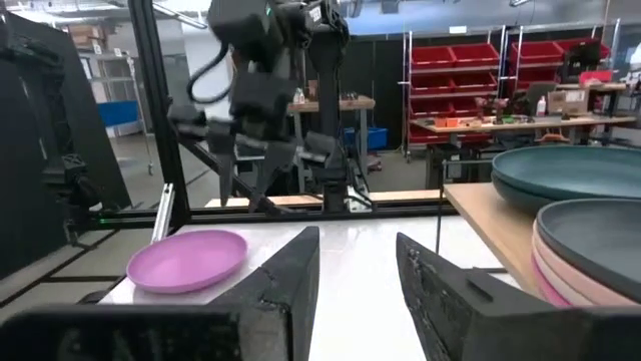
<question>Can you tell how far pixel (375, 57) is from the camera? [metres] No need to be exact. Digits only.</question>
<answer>3.63</answer>
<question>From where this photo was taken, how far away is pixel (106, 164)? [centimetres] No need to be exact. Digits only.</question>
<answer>289</answer>
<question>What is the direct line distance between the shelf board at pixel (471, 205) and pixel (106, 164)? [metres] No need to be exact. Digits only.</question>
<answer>3.28</answer>
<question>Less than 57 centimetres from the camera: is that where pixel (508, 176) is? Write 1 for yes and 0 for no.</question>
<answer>1</answer>
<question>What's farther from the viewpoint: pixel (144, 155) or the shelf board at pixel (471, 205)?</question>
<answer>pixel (144, 155)</answer>
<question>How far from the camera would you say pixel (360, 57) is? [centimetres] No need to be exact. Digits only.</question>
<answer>366</answer>
